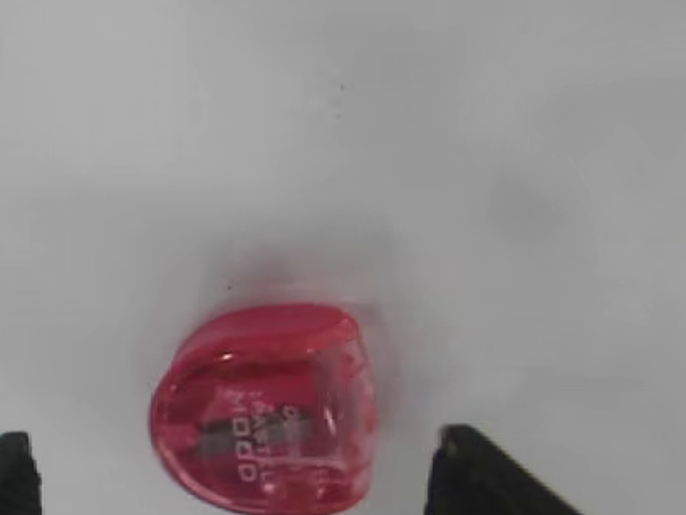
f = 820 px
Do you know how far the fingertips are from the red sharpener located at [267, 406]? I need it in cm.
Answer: 2.6
